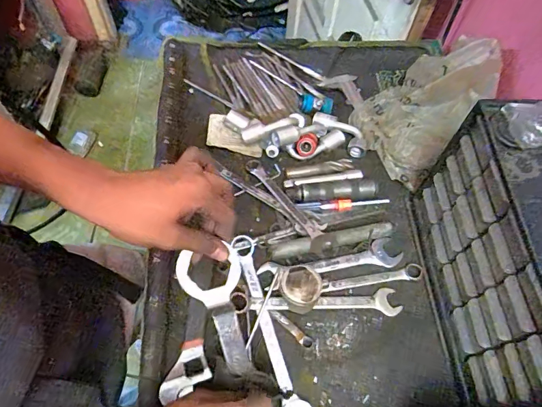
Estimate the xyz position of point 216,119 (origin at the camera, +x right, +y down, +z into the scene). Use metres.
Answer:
(-0.087, -0.134, 0.647)

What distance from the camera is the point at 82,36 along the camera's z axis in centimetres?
151.3

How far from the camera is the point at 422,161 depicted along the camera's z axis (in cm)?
60.9

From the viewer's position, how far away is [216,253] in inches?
14.89

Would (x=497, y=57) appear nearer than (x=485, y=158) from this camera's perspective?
No

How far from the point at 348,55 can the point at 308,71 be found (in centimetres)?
7.8

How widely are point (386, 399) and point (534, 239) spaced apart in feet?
0.821

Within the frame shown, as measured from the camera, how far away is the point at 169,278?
523 millimetres

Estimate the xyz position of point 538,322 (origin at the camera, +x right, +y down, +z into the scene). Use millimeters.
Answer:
(238, 106, 358)

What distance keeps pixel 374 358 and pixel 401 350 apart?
0.116 feet

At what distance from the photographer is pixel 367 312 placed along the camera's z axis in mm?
527

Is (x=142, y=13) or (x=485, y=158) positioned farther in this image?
(x=142, y=13)

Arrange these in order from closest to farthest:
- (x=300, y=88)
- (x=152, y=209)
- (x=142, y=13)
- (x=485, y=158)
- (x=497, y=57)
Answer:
(x=152, y=209)
(x=485, y=158)
(x=497, y=57)
(x=300, y=88)
(x=142, y=13)

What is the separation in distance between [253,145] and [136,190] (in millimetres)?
323

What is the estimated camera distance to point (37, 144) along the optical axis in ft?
1.102

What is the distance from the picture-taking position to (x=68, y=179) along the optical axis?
12.73 inches

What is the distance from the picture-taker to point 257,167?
0.618 metres

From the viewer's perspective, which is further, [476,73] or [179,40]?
[179,40]

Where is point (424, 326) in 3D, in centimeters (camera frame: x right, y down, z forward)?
(19.8, 15.7, 51.7)

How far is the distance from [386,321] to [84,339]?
358 mm

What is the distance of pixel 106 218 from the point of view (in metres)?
0.325

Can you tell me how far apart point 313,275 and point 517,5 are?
1.535 feet

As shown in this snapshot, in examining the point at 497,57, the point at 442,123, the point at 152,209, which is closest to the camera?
the point at 152,209
